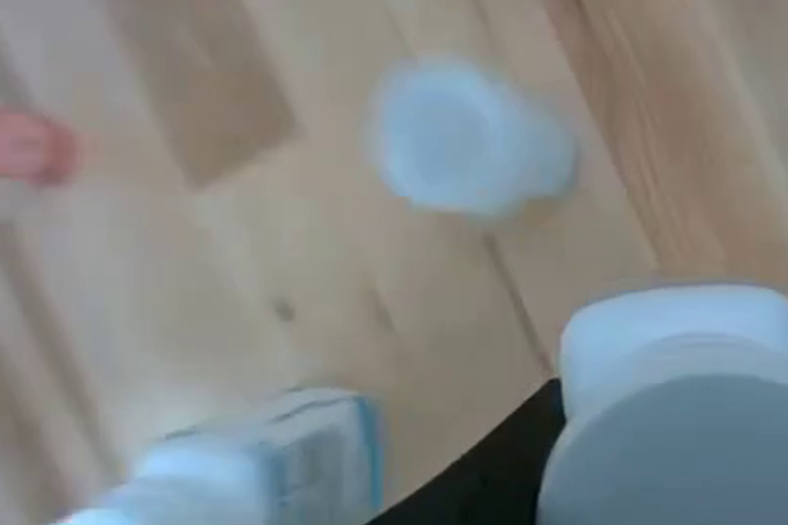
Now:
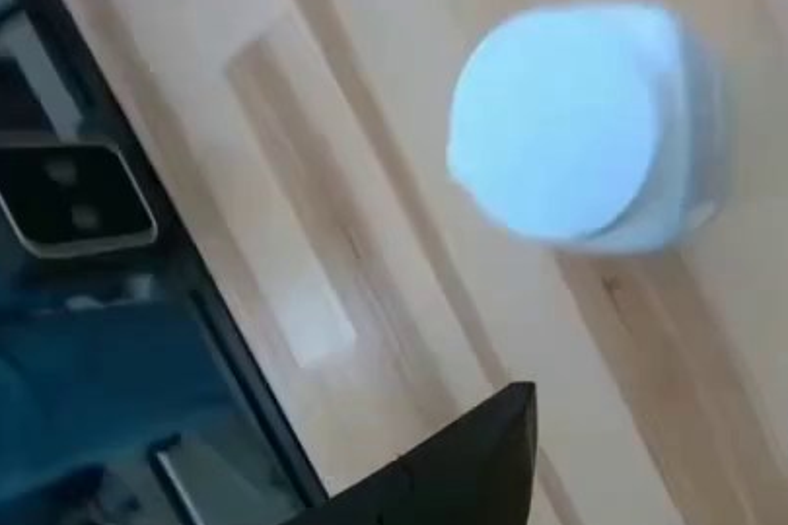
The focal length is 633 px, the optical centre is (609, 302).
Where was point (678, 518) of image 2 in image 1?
out of view
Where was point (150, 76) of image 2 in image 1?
out of view
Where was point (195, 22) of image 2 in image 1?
out of view
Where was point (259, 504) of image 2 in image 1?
out of view
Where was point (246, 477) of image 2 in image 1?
out of view
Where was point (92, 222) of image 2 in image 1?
out of view
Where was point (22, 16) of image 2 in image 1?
out of view
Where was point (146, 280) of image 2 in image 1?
out of view
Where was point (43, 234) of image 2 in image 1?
out of view
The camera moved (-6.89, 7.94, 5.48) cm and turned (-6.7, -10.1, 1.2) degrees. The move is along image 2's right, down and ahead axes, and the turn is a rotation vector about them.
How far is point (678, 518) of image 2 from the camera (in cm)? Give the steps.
Same point in image 1: out of view, so can't triangulate
Depth ~ 21.1 cm
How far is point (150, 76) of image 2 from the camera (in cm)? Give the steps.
Same point in image 1: out of view, so can't triangulate
Depth ~ 24.1 cm
